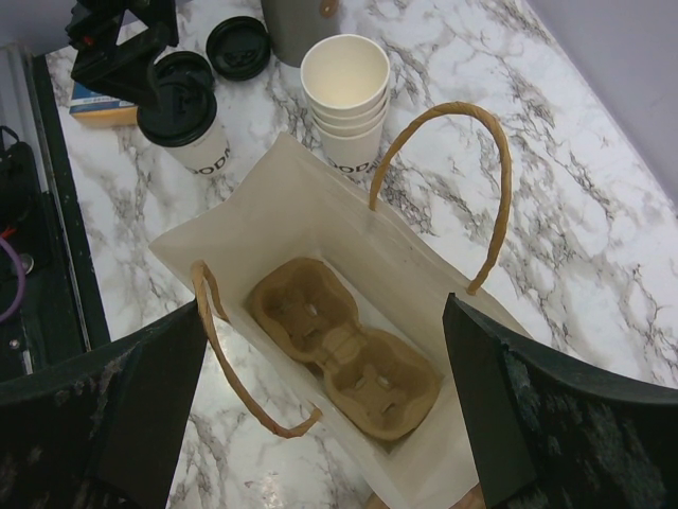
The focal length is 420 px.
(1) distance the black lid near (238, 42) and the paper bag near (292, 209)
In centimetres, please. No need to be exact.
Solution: 39
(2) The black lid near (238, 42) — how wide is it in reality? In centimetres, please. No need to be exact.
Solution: 9
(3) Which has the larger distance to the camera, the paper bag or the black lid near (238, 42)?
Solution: black lid
